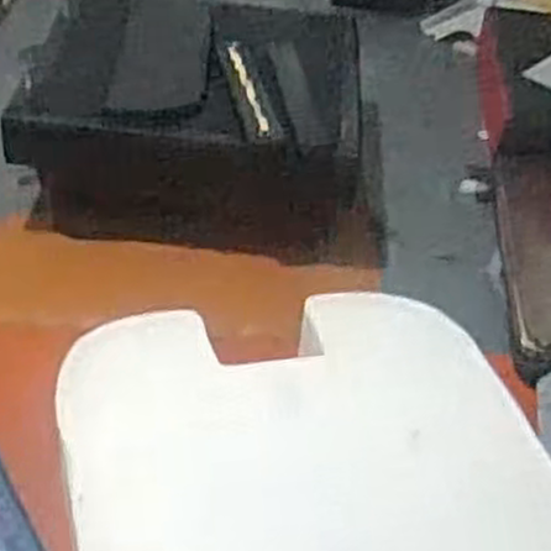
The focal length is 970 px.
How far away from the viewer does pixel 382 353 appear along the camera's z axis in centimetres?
111.6

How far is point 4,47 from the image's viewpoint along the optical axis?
1910 millimetres

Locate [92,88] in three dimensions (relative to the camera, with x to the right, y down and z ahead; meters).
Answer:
(-0.272, -0.275, 1.442)

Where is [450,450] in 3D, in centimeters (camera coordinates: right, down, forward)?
(18.1, 18.2, 101.1)

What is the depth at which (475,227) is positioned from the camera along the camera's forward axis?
1.51 metres

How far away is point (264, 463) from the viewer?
0.93m

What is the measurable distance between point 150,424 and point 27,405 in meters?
0.28

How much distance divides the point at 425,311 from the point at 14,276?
1.895 ft

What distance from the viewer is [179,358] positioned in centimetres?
106.4

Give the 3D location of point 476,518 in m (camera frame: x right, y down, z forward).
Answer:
(0.189, 0.230, 0.918)

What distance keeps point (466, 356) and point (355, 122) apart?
0.40 metres

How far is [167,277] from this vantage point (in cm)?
136.8

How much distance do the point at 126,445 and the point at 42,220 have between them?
0.58m

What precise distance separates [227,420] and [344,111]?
56.4 cm

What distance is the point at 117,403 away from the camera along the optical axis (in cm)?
100.2

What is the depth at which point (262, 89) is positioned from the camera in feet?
4.49

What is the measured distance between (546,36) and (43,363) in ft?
3.93

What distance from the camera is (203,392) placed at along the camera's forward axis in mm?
1014
